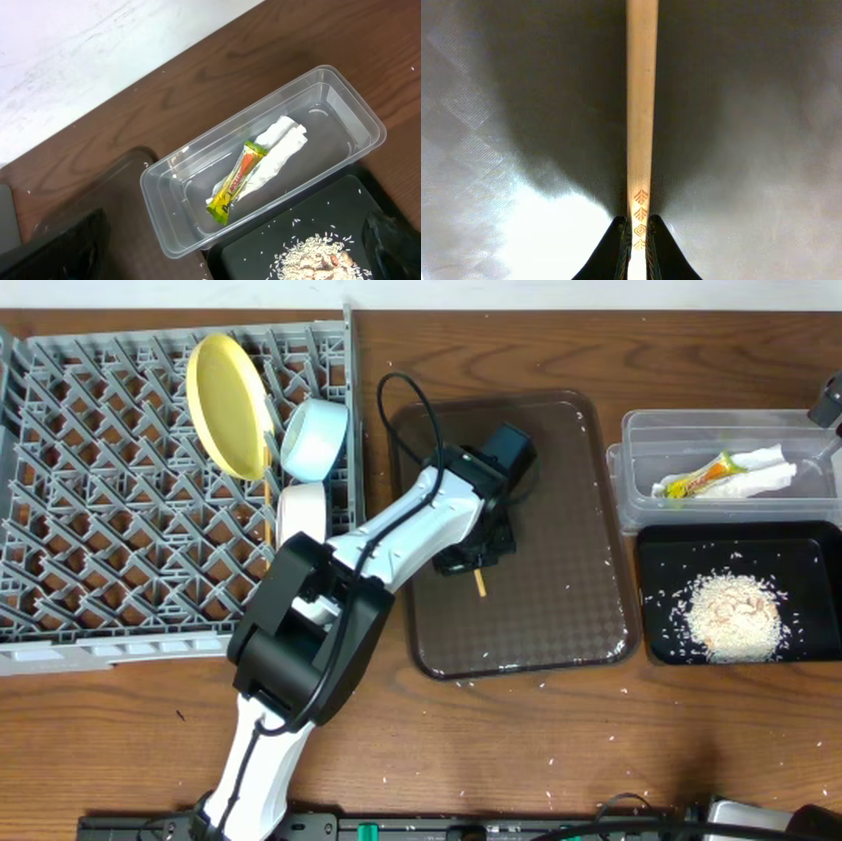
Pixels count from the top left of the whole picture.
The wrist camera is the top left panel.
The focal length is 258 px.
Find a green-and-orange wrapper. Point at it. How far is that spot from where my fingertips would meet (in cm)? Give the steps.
Where the fingertips would meet: at (231, 230), depth ≈ 9.5 cm
Green-and-orange wrapper: at (236, 181), depth ≈ 40.5 cm
Ahead = object depth - fingertip depth = 40.5 - 9.5 = 31.0 cm
Right of the fingertips ≈ 0.7 cm
Down from the fingertips ≈ 3.6 cm
Distance = √(ahead² + right² + down²) = √(31.0² + 0.7² + 3.6²) = 31.2 cm
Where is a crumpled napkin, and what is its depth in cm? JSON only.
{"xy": [278, 149], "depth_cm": 41.1}
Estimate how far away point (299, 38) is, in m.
0.492
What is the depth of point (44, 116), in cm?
53.0
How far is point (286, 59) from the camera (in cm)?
48.5
